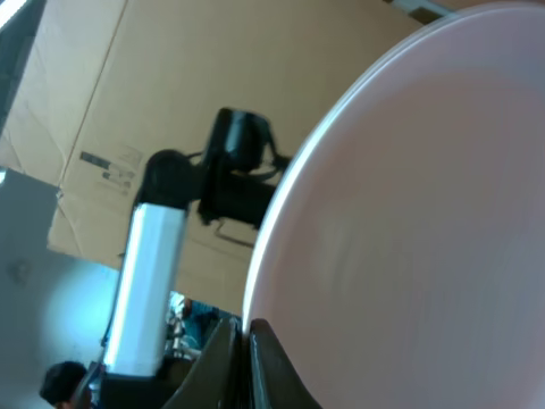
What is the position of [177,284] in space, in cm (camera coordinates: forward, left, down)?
(81.4, 21.4, 18.0)

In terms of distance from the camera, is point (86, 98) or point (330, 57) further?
point (330, 57)

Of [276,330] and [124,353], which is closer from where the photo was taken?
[276,330]

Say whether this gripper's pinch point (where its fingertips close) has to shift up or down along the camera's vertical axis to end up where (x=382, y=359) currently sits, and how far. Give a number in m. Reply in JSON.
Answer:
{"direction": "down", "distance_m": 0.020}

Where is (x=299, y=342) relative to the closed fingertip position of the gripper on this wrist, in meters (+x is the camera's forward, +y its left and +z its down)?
(0.023, -0.016, 0.009)

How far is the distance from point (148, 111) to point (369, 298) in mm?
721

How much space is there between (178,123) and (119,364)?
513 millimetres

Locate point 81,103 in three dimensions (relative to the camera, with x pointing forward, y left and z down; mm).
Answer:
(723, 393, -207)

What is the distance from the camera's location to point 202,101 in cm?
76.0

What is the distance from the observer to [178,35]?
72.6 cm

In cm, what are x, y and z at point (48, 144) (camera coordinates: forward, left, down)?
(72.7, 46.7, -12.4)

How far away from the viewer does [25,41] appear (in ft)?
8.401

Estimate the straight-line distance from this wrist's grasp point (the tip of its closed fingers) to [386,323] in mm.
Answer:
61

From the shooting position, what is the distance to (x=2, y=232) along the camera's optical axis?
2992mm

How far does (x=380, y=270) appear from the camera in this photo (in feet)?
0.423

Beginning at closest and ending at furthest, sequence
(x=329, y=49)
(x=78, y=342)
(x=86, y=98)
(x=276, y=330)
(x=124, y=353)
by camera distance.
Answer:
(x=276, y=330) → (x=124, y=353) → (x=86, y=98) → (x=329, y=49) → (x=78, y=342)

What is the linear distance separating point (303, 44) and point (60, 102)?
0.514 metres

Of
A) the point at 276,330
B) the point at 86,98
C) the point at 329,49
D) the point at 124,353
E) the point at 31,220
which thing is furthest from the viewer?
the point at 31,220

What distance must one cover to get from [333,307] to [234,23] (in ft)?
2.430

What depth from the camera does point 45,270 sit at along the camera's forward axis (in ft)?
10.207

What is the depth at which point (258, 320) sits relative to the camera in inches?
3.49

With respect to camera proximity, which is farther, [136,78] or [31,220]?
[31,220]

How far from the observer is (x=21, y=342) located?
3.172 m

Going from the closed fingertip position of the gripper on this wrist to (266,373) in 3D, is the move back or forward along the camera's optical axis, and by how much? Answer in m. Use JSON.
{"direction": "back", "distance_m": 0.029}

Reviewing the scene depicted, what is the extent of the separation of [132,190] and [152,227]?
0.412m

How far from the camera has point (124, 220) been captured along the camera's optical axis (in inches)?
30.76

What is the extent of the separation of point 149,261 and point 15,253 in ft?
11.192
